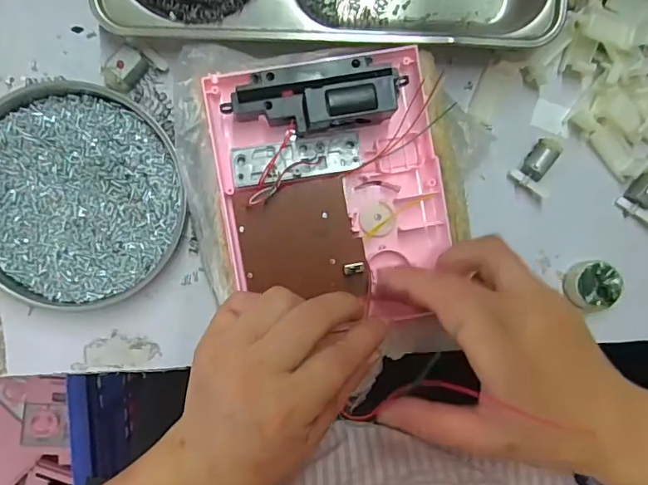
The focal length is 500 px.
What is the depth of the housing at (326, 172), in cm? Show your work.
Edge pixels: (321, 58), (357, 295)
Real span ≈ 14.2 cm
Apparent span = √((357 − 321)² + (295 − 58)²) = 240 px
Distance from the camera = focal length × real span ÷ apparent span = 500 × 14.2 ÷ 240 = 29.6 cm
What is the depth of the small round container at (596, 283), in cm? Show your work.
Edge pixels: (562, 286), (623, 286)
Real span ≈ 4.3 cm
Apparent span = 623 − 562 = 61 px
Distance from the camera = focal length × real span ÷ apparent span = 500 × 4.3 ÷ 61 = 35.2 cm
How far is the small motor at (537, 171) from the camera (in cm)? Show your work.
Edge pixels: (556, 140), (525, 189)
Real span ≈ 3.9 cm
Apparent span = √((556 − 525)² + (189 − 140)²) = 58 px
Distance from the camera = focal length × real span ÷ apparent span = 500 × 3.9 ÷ 58 = 33.6 cm
